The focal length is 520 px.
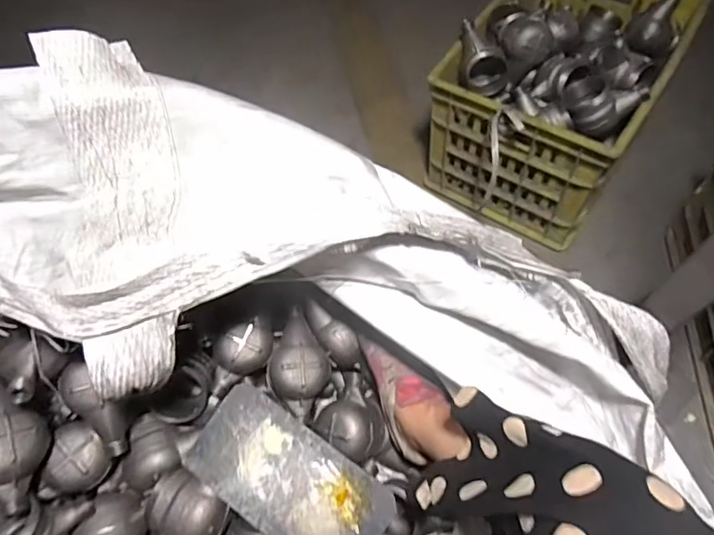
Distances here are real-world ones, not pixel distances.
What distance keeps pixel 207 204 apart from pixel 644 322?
52.3 cm

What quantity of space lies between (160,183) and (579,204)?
0.733 meters

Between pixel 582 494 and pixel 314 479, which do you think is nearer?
pixel 582 494

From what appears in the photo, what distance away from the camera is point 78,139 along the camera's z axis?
0.518 metres

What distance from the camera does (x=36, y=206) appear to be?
21.24 inches

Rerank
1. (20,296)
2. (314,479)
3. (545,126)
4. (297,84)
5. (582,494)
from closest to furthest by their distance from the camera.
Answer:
(582,494)
(20,296)
(314,479)
(545,126)
(297,84)

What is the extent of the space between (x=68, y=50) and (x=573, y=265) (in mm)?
929

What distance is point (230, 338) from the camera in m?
0.697

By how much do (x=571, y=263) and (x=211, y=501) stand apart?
793 millimetres

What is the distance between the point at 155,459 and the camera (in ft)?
2.176

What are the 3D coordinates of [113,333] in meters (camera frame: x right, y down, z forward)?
(-0.233, 0.062, 0.506)

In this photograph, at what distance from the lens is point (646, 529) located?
32.8 centimetres

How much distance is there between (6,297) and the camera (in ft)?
1.530

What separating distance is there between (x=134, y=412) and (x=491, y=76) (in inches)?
32.48

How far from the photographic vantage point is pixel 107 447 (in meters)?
0.647

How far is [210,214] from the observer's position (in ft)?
1.730

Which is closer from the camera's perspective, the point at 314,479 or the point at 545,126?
the point at 314,479

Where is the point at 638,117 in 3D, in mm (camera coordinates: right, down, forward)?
(461, -246, 827)

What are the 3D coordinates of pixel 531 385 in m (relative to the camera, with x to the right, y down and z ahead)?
(0.197, 0.133, 0.590)

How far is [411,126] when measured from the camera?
4.227ft

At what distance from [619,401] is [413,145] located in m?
0.791

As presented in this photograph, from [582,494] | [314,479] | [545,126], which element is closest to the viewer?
[582,494]

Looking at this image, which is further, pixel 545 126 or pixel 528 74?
pixel 528 74
